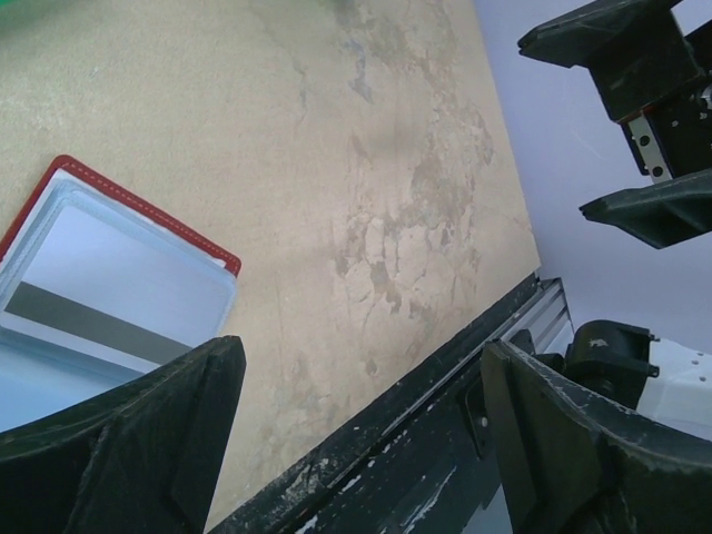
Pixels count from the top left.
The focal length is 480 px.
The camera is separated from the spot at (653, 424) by 80 millimetres.
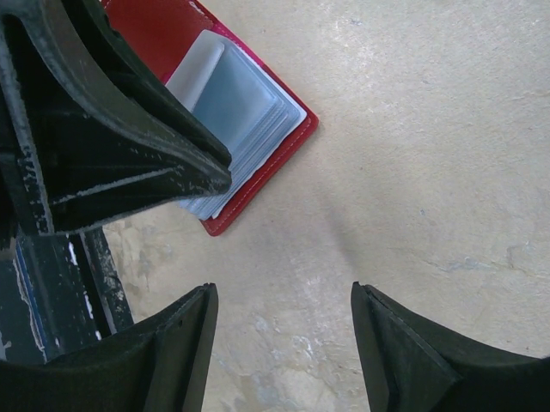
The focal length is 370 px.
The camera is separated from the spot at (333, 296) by 223 millimetres.
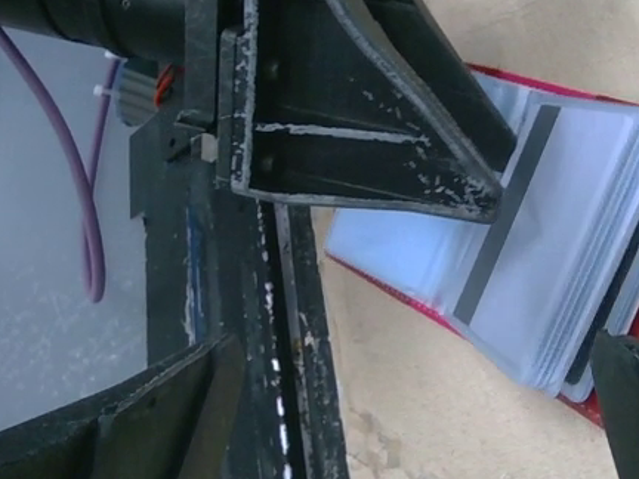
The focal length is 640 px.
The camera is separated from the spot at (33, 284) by 555 millimetres.
